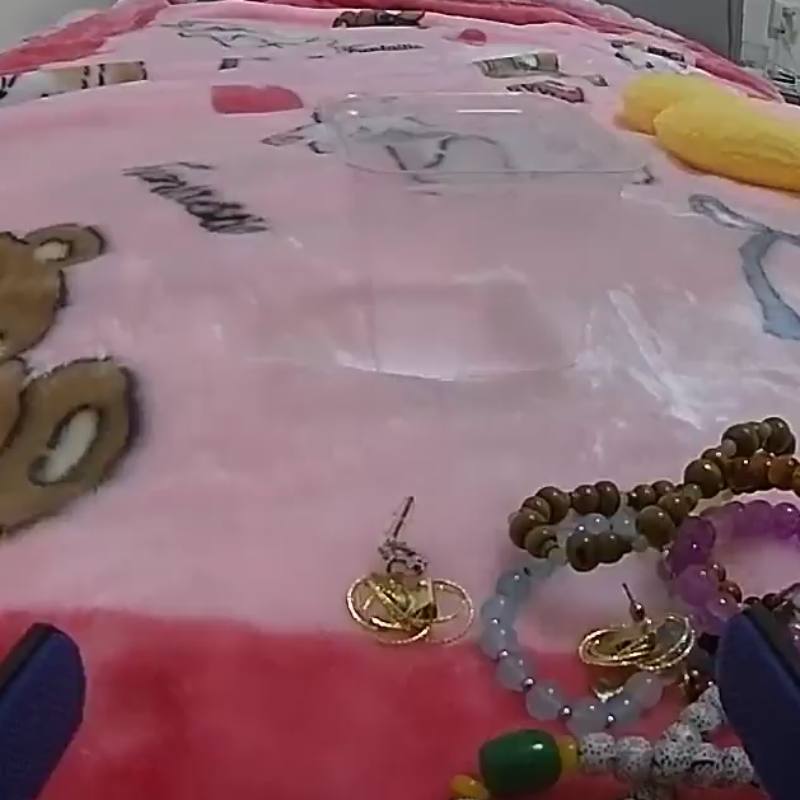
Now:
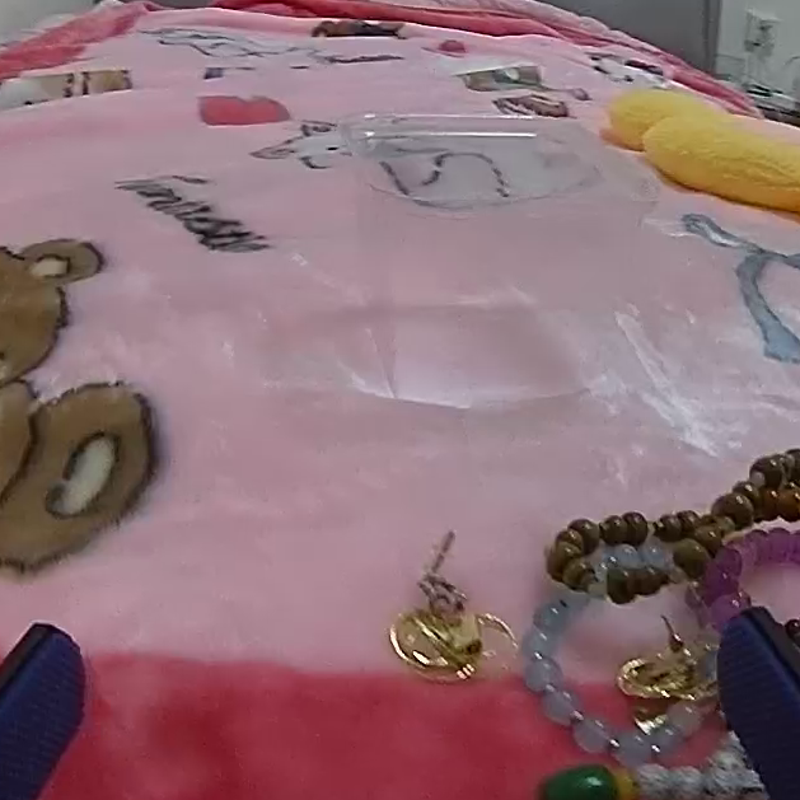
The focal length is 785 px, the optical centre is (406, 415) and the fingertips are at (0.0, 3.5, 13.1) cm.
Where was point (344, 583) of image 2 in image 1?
[309, 549]
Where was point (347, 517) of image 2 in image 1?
[320, 486]
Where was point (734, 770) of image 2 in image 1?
[687, 742]
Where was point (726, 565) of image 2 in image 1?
[696, 535]
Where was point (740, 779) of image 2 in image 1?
[691, 751]
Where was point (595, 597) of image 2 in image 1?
[558, 564]
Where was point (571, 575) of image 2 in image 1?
[533, 541]
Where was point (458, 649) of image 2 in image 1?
[413, 612]
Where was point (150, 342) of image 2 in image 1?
[144, 322]
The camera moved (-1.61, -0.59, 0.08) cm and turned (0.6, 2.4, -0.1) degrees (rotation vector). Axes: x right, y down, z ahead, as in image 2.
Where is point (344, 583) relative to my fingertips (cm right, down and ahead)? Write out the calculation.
Same point in image 1: (309, 549)
Lens distortion: small
Corrected for the turn = (309, 549) rotated by (-0.6, -2.4, 0.1) degrees = (275, 558)
Shift in x = 275 - 344 = -69 px
Pixels from centre = 275 - 406 = -131 px
Depth = (focal length * move right - pixels from centre * move ahead) / shift = (785 * (-1.61) - (-131) * 0.08) / (-69) = (-1263.85 - (-10.48)) / (-69) = -1253.37 / (-69) = 18.2 cm
Right of the camera = (x - centre x) * depth / focal length = (344 - 406) * 18.2 / 785 = -1.4 cm
Down from the camera = (y - centre y) * depth / focal length = (583 - 415) * 18.2 / 785 = 3.9 cm
Offset = (right, down, depth) - fingertips = (-1.4, 3.9, 18.2) - (0.0, 3.5, 13.1) = (-1.4, 0.4, 5.1) cm
Would the fingertips close on that exact spot? no
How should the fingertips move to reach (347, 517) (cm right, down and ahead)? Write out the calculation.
Same point in image 1: (320, 486)
Lens distortion: small
Corrected for the turn = (320, 486) rotated by (-0.6, -2.4, 0.1) degrees = (286, 495)
Shift in x = 286 - 347 = -61 px
Pixels from centre = 286 - 406 = -120 px
Depth = (focal length * move right - pixels from centre * move ahead) / shift = (785 * (-1.61) - (-120) * 0.08) / (-61) = (-1263.85 - (-9.6)) / (-61) = -1254.25 / (-61) = 20.6 cm
Right of the camera = (x - centre x) * depth / focal length = (347 - 406) * 20.6 / 785 = -1.5 cm
Down from the camera = (y - centre y) * depth / focal length = (517 - 415) * 20.6 / 785 = 2.7 cm
Offset = (right, down, depth) - fingertips = (-1.5, 2.7, 20.6) - (0.0, 3.5, 13.1) = (-1.5, -0.8, 7.5) cm
Would the fingertips close on that exact spot? no
